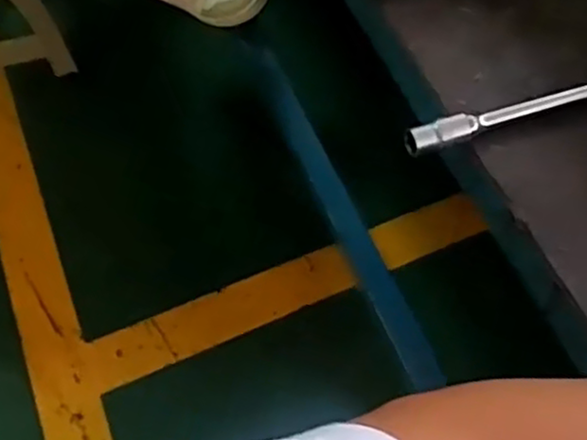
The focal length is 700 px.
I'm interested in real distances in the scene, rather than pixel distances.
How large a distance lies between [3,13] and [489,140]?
49.44 inches

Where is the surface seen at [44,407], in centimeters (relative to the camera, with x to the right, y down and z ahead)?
(-37.3, 28.1, 109.4)

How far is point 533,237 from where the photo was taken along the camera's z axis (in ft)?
1.378

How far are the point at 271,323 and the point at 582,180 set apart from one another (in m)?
0.792

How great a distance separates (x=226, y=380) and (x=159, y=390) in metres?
0.115

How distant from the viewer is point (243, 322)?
1.159m

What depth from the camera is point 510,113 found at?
0.453 metres

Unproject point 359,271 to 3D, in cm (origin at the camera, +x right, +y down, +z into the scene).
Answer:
(8.9, 6.7, 93.0)

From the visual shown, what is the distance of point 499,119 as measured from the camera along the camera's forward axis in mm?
449

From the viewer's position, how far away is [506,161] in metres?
0.448

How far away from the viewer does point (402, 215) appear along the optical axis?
3.884 ft

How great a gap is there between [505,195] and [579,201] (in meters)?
0.049

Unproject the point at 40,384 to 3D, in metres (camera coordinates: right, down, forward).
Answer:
(-0.384, 0.250, 1.107)

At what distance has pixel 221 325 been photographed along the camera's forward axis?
1.148m

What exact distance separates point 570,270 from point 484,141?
0.101 meters

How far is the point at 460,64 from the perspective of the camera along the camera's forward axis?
490 millimetres

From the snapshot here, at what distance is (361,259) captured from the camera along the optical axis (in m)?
0.931
